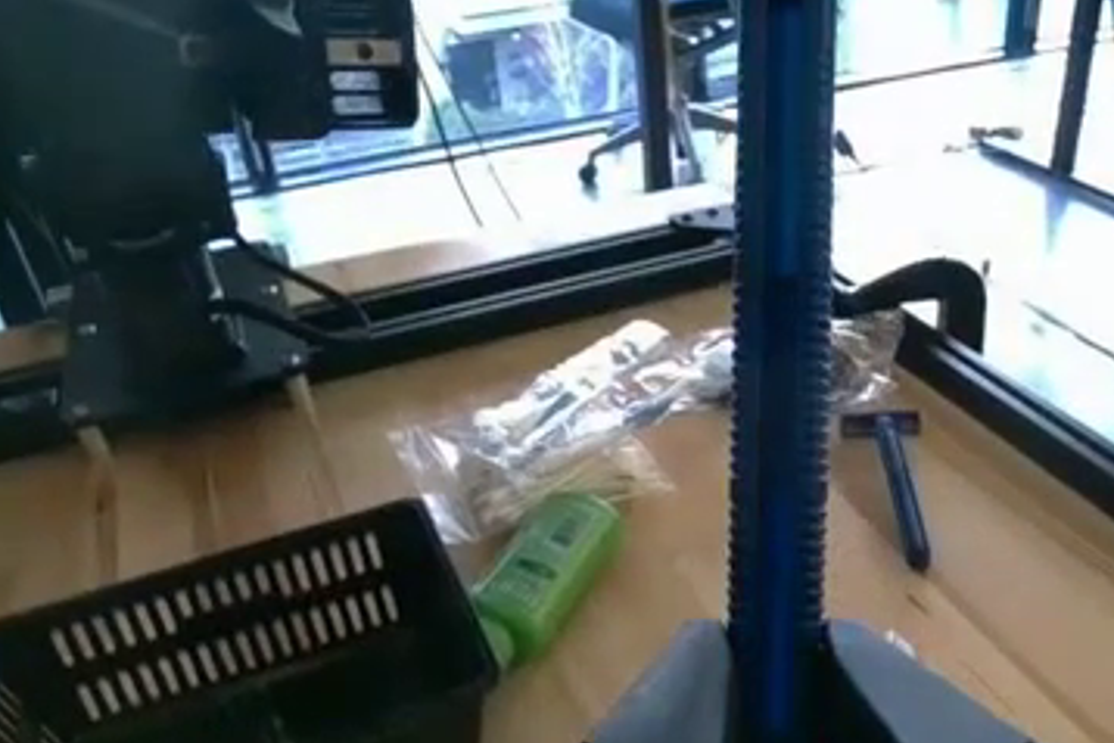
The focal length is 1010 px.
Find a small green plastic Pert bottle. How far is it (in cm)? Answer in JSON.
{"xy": [527, 595], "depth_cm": 38.8}
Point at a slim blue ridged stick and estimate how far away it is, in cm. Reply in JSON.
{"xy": [782, 296], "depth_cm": 9.6}
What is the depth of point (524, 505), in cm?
43.6
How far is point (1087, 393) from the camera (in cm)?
216.3
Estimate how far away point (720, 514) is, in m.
0.459
